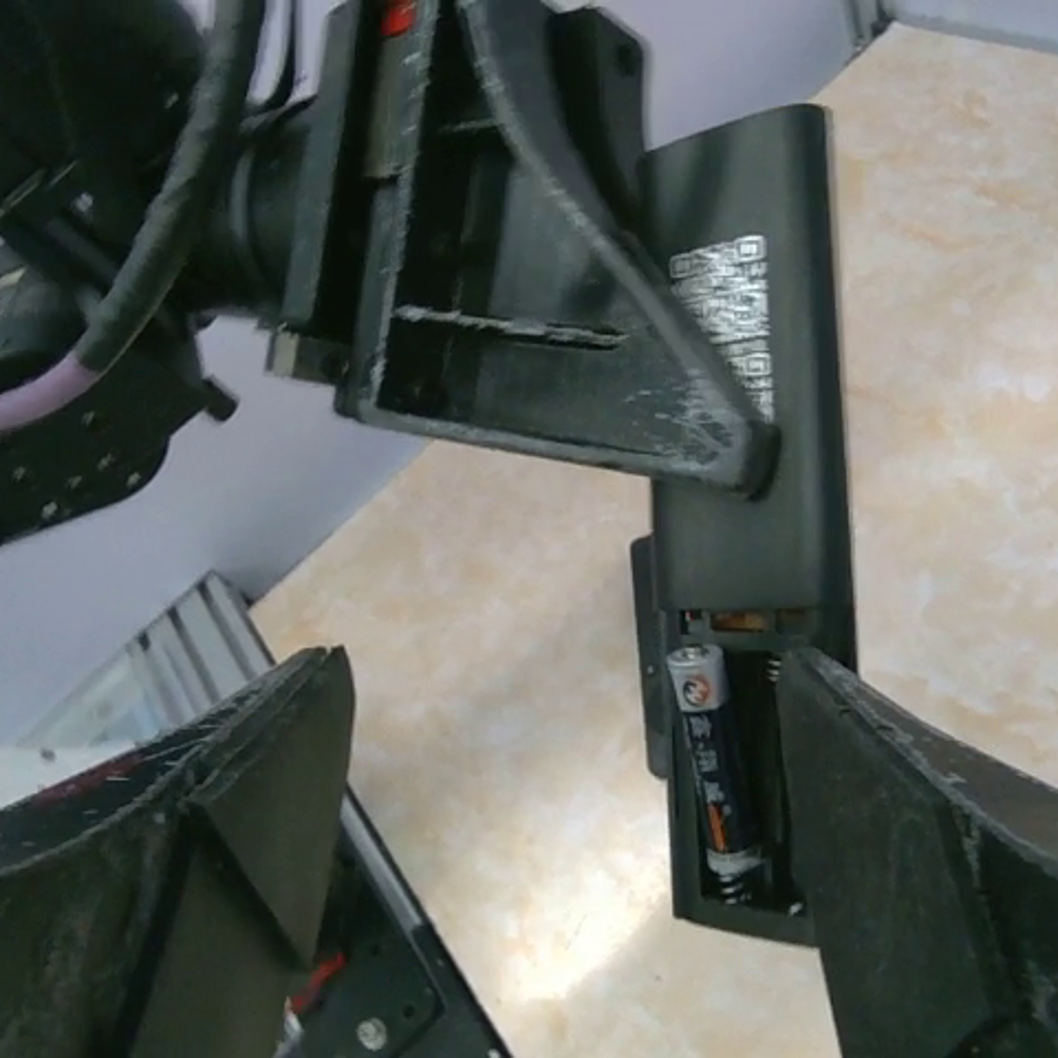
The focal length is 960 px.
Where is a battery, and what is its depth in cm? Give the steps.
Pixel: (697, 662)
Edges: (692, 647), (744, 902)
Span in the image = sqrt((744 - 692)^2 + (902 - 647)^2) = 260 px
True span ≈ 4.8 cm
Distance = focal length * true span / span in the image = 960 * 4.8 / 260 = 17.7 cm
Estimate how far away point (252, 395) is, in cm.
69.6
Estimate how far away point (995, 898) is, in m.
0.070
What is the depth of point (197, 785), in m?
0.090
